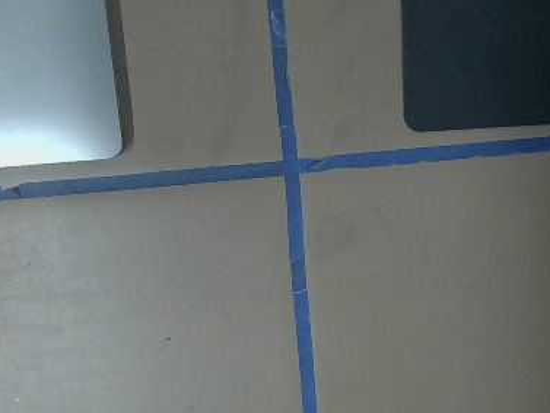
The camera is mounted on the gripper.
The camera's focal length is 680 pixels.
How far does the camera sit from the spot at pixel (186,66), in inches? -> The camera is 17.3 in from the spot at pixel (186,66).
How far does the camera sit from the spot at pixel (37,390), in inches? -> The camera is 18.3 in from the spot at pixel (37,390).
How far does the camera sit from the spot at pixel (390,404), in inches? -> The camera is 18.5 in from the spot at pixel (390,404).
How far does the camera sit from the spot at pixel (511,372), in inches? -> The camera is 18.4 in from the spot at pixel (511,372).
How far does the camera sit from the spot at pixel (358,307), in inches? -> The camera is 18.2 in from the spot at pixel (358,307).
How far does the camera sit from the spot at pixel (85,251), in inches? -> The camera is 17.9 in from the spot at pixel (85,251).
